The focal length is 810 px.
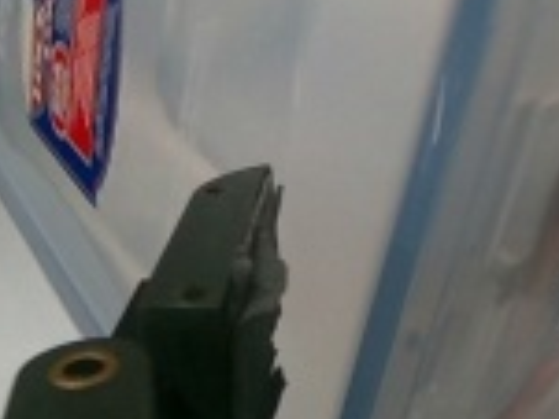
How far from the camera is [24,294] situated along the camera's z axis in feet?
0.91

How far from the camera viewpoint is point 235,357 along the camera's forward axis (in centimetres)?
7.3

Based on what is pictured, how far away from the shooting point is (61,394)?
0.06 meters

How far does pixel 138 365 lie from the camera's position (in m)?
0.07

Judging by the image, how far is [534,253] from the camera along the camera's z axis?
0.10m

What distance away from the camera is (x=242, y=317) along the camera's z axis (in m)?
0.07

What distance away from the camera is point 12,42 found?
0.708ft
